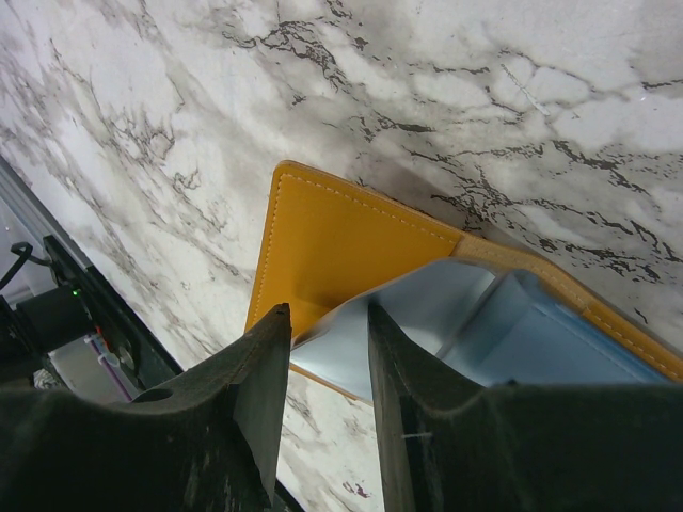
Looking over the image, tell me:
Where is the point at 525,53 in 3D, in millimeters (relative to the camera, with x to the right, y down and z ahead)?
(46, -52, 106)

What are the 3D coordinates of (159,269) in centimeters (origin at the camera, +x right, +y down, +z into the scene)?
(-14.2, 0.8, 31.8)

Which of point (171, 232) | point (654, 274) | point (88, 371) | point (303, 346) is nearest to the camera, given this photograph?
point (654, 274)

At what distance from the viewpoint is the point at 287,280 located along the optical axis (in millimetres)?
150

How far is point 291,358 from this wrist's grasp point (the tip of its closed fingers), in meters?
0.023

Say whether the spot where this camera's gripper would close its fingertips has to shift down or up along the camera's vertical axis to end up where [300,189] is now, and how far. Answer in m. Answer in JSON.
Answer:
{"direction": "up", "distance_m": 0.041}

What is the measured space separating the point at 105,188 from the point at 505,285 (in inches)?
12.60

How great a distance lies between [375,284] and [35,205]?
0.529 metres

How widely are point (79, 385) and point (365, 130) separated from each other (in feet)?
2.928

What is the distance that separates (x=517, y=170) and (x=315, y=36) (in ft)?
0.272

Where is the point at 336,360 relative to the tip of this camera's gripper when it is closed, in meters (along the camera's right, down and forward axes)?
(0.003, 0.017, 0.004)

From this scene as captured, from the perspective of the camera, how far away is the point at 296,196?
12.9 centimetres

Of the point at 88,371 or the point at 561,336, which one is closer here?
the point at 561,336

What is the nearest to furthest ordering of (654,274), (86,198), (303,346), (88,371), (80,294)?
(654,274) → (303,346) → (86,198) → (80,294) → (88,371)

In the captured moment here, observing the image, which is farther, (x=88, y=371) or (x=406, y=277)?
(x=88, y=371)

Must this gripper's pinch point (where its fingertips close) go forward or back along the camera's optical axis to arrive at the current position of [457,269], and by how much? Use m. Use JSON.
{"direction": "back", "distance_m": 0.027}

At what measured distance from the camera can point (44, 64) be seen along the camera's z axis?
0.310 meters

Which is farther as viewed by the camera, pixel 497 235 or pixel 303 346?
pixel 303 346

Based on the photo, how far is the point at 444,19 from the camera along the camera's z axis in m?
0.115

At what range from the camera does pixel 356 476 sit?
0.246m

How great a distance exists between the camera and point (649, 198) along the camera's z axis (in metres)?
0.100

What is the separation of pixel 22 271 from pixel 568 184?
840 millimetres

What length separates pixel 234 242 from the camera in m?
0.231

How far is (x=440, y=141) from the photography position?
0.130 m

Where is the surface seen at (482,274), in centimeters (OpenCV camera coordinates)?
(4.0, 0.5, 12.2)

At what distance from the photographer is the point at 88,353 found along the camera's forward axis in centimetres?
62.9
